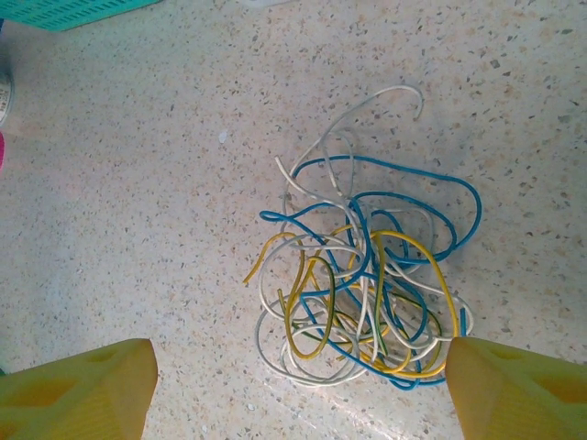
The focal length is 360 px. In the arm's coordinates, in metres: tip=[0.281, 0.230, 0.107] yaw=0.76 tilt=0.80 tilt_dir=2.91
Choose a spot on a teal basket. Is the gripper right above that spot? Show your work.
Teal basket: pixel (48, 20)
Going straight down, the gripper lands at: (387, 328)
Error right in the image ≈ -0.313 m
Error up in the image ≈ 0.282 m
Image right, in the arm's axes = (cos(yaw), sin(yaw)) = (cos(0.76), sin(0.76)) = (0.725, 0.689)
Image up, in the arm's axes = (-sin(yaw), cos(yaw)) = (-0.689, 0.725)
Move = error right · image right + error up · image up = -0.313 · (0.725, 0.689) + 0.282 · (-0.689, 0.725) = (-0.421, -0.011) m
Target = tip + move = (0.281, 0.230) + (-0.421, -0.011) = (-0.140, 0.219) m
Distance to move = √((-0.421)² + (-0.011)²) = 0.421 m
Lined up (within 0.02 m)? 0.421 ≥ 0.02, so no
